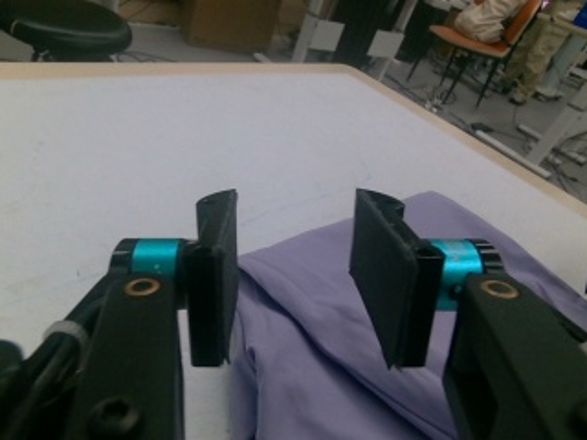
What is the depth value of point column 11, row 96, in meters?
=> 0.267 meters
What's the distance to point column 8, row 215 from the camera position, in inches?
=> 7.4 inches
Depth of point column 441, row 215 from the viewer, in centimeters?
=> 31.0 centimeters
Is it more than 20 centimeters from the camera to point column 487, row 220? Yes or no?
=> yes
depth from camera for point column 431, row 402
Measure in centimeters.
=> 17.9 centimeters
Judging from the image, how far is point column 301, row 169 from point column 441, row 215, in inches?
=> 4.4 inches
